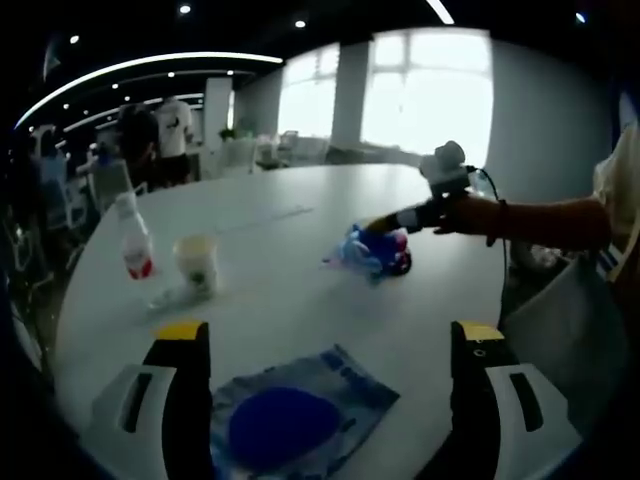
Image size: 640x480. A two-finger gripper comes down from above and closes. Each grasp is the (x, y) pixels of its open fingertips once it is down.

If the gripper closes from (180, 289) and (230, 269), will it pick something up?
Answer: No

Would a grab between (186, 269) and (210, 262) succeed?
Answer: No

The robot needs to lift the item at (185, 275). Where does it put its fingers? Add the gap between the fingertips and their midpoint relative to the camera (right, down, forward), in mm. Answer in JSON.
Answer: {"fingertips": [[172, 271], [223, 256]], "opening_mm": 86, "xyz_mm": [-195, 43, 272]}

